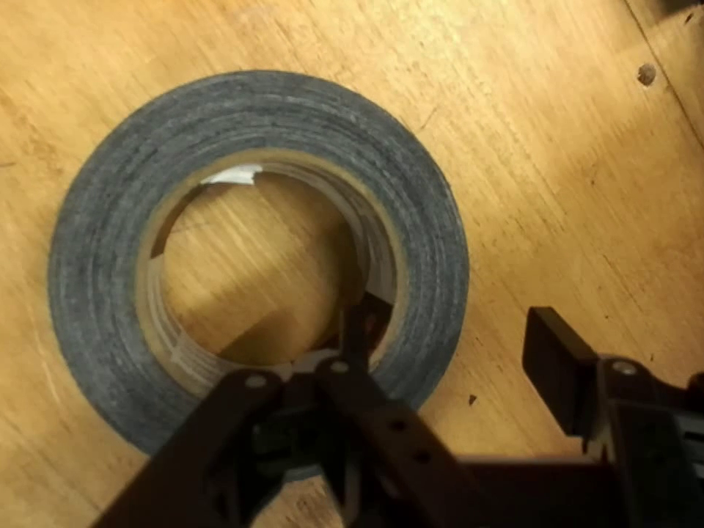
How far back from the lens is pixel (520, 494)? 3 inches
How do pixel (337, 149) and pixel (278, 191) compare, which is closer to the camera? Pixel (337, 149)
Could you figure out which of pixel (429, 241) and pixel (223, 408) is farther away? Pixel (429, 241)
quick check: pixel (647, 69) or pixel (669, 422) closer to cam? Pixel (669, 422)
